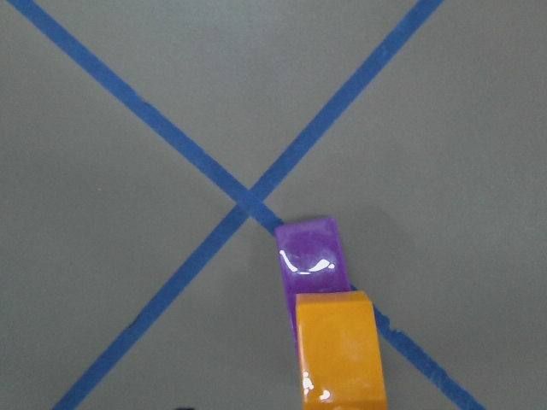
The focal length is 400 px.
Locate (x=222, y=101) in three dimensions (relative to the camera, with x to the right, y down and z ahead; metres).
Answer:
(-0.028, -0.056, 0.217)

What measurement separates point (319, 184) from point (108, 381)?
0.536 feet

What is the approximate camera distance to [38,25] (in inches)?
8.78

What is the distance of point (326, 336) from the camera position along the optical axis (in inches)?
6.46

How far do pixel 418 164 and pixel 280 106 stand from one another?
80 millimetres

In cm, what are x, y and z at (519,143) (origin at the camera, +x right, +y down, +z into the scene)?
(12.9, -3.2, 20.7)

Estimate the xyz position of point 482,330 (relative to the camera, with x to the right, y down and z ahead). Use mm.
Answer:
(111, 67, 210)

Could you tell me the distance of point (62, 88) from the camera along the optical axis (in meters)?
0.222

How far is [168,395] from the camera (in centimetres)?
22.2

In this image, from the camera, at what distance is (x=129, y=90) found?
22.1 cm

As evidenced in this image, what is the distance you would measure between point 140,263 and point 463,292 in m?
0.177

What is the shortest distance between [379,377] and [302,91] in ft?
0.474

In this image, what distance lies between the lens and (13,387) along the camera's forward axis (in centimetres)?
22.8

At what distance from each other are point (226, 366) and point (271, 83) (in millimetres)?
158

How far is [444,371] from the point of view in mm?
212

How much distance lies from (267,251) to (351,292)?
5.7 cm

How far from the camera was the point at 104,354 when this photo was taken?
0.225 m

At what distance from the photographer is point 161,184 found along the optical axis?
0.722ft
